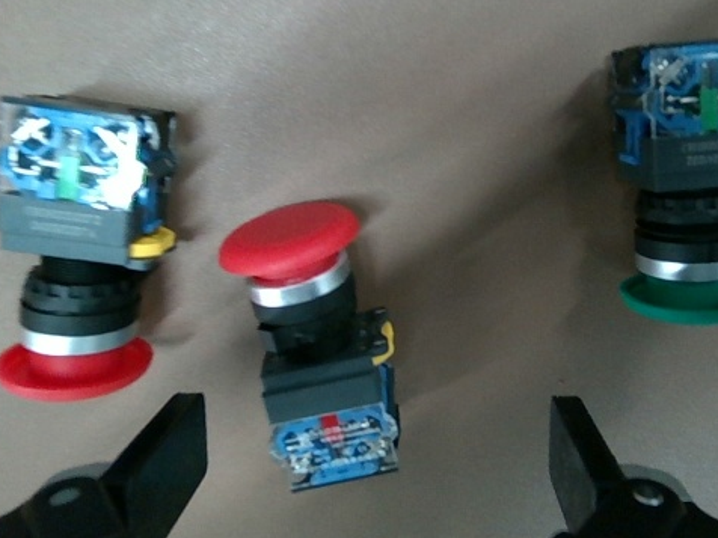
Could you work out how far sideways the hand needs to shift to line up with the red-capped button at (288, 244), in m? left by 0.02 metres
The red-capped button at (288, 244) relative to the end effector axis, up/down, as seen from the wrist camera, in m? up by 0.05 metres
